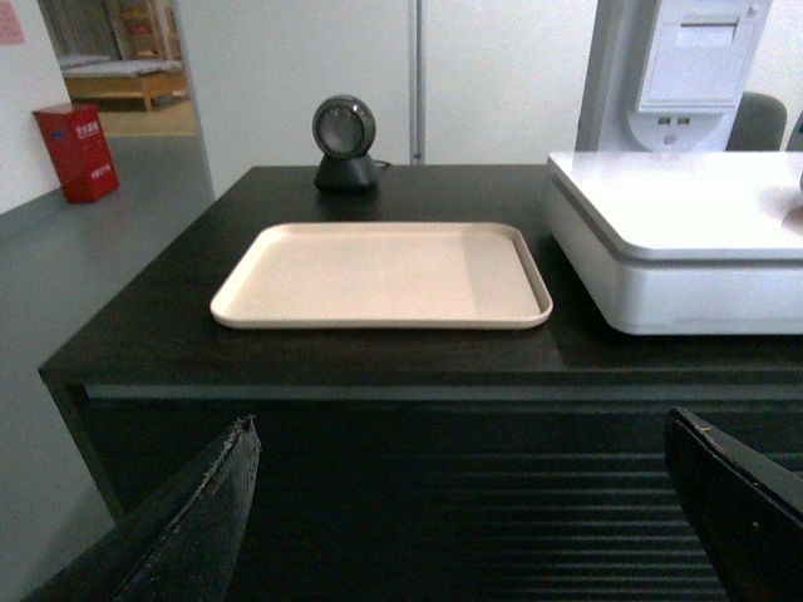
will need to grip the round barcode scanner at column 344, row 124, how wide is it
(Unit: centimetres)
~7.8 centimetres.
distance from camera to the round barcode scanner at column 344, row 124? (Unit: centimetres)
~70.8 centimetres.
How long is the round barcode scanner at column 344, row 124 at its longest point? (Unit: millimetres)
~133 millimetres.
